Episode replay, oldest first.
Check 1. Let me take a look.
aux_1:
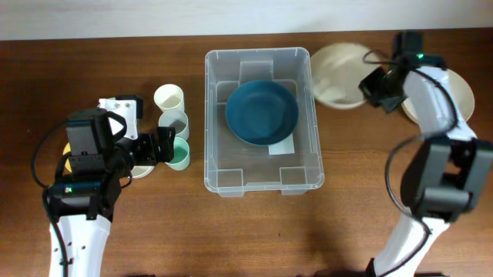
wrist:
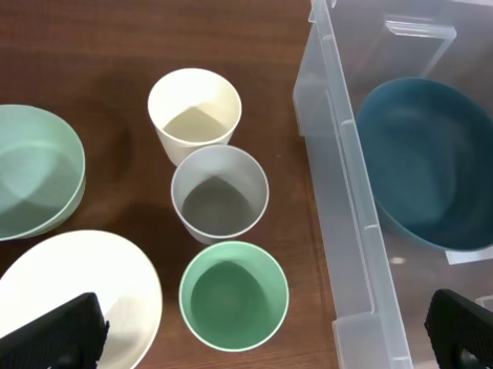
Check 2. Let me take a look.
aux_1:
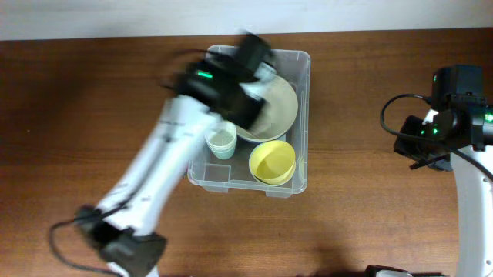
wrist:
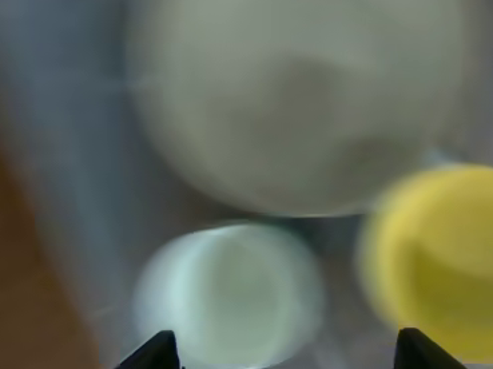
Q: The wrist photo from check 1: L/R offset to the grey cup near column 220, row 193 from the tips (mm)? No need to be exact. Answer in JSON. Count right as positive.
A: {"right_mm": -50}
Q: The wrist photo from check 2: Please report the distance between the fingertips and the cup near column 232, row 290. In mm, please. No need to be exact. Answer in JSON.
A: {"estimate_mm": 201}
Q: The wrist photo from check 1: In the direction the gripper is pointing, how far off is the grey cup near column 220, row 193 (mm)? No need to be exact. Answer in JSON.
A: {"estimate_mm": 238}
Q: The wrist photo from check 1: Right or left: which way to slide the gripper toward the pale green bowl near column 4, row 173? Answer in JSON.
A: {"estimate": "left"}
